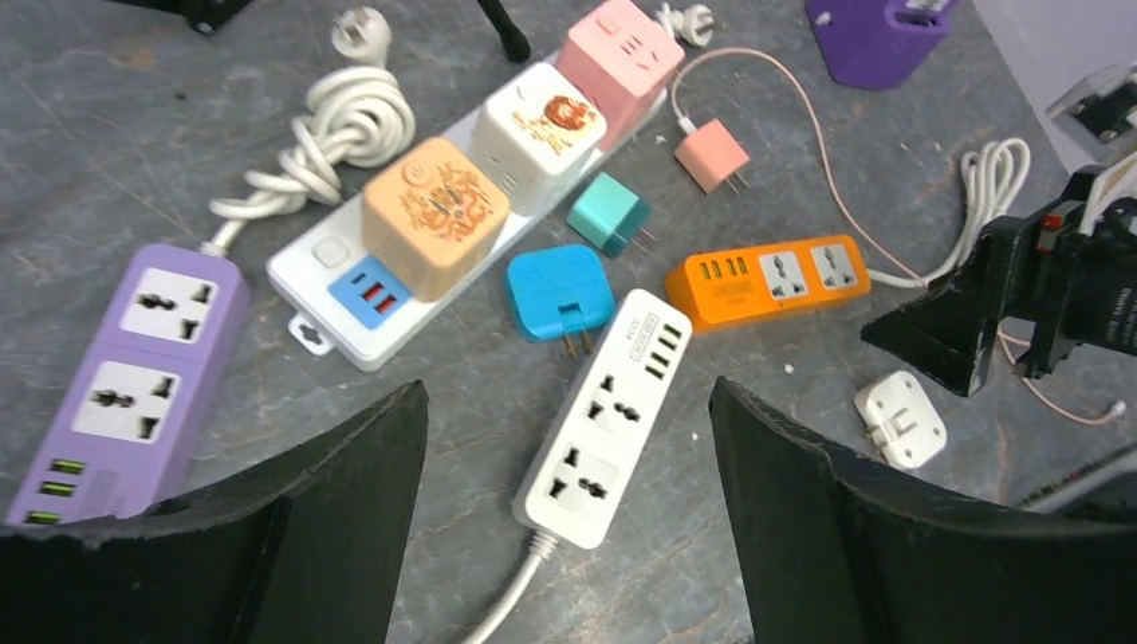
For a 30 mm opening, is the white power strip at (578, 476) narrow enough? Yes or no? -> no
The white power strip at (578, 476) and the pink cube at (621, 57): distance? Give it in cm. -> 25.0
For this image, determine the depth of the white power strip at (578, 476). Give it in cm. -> 32.3
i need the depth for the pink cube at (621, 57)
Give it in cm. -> 35.2
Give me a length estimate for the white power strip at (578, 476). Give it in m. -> 0.157
